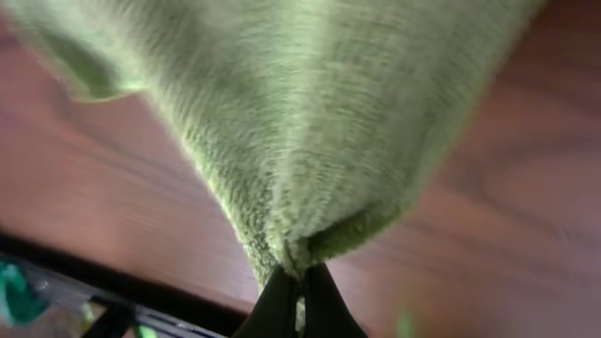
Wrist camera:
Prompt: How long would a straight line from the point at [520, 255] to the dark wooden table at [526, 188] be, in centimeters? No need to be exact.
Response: It's about 4 cm.

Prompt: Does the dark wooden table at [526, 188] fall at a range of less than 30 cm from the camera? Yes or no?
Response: Yes.

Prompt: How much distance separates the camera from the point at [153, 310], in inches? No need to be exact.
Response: It's 10 in away.

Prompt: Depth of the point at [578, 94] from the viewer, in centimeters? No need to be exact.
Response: 11 cm, roughly.

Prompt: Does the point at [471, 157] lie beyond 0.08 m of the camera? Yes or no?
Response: Yes.

